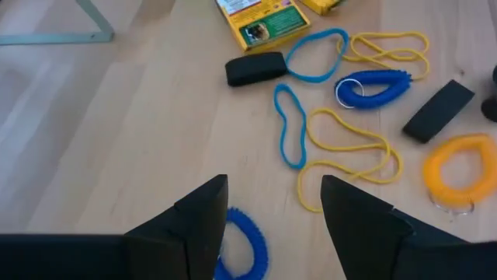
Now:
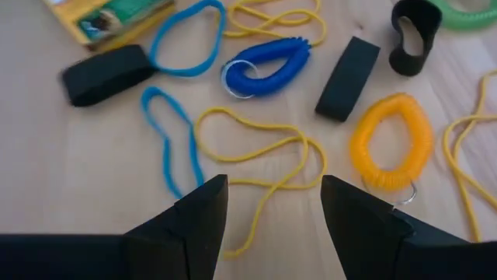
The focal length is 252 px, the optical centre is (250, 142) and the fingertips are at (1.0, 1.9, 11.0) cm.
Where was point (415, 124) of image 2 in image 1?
[489, 161]
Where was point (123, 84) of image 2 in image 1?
[263, 77]
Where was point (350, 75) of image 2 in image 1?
[439, 110]
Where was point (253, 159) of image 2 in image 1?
[344, 152]
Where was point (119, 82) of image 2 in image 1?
[262, 76]
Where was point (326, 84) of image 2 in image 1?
[416, 112]
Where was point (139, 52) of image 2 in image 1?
[281, 58]
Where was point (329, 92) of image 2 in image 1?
[417, 119]
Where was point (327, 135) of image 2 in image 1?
[407, 150]
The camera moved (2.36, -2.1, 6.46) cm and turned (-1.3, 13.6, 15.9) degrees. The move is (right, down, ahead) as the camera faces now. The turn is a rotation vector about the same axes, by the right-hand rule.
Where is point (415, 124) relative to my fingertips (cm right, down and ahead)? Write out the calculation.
In image 1: (489, 161)
Lens distortion: small
With the camera's turn undone = (489, 161) rotated by (1.3, -13.6, -15.9) degrees = (392, 105)
Disparity in x = 392 − 415 = -23 px
Pixels from centre = 392 − 250 = 142 px
Depth = (focal length × move right − pixels from centre × move ahead) ÷ disparity = (252 × 2.36 − 142 × 6.46) ÷ (-23) = (594.72 − 917.32) ÷ (-23) = -322.6 ÷ (-23) = 14.0 cm
Right of the camera = (x − centre x) × depth ÷ focal length = (415 − 250) × 14.0 ÷ 252 = 9.2 cm
Down from the camera = (y − centre y) × depth ÷ focal length = (124 − 142) × 14.0 ÷ 252 = -1.0 cm
Offset = (right, down, depth) − fingertips = (9.2, -1.0, 14.0) − (1.0, 1.9, 11.0) = (8.2, -2.9, 3.0) cm
Is that point where the fingertips would close? no
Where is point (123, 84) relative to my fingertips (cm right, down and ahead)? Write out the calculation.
In image 1: (263, 77)
Lens distortion: small
With the camera's turn undone = (263, 77) rotated by (1.3, -13.6, -15.9) degrees = (183, 77)
Disparity in x = 183 − 123 = 60 px
Pixels from centre = 183 − 250 = -67 px
Depth = (focal length × move right − pixels from centre × move ahead) ÷ disparity = (252 × 2.36 − (-67) × 6.46) ÷ 60 = (594.72 − (-432.82)) ÷ 60 = 1027.54 ÷ 60 = 17.1 cm
Right of the camera = (x − centre x) × depth ÷ focal length = (123 − 250) × 17.1 ÷ 252 = -8.6 cm
Down from the camera = (y − centre y) × depth ÷ focal length = (84 − 142) × 17.1 ÷ 252 = -3.9 cm
Offset = (right, down, depth) − fingertips = (-8.6, -3.9, 17.1) − (1.0, 1.9, 11.0) = (-9.6, -5.8, 6.1) cm
Is that point where the fingertips would close? no
